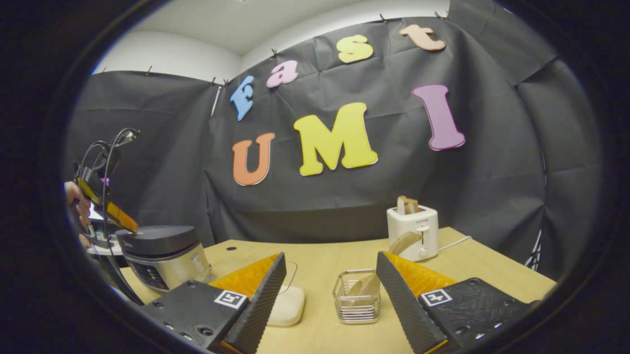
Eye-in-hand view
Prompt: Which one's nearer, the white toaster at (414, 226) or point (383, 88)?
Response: white toaster at (414, 226)

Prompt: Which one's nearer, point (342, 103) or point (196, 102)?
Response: point (342, 103)

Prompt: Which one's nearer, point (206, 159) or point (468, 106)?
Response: point (468, 106)

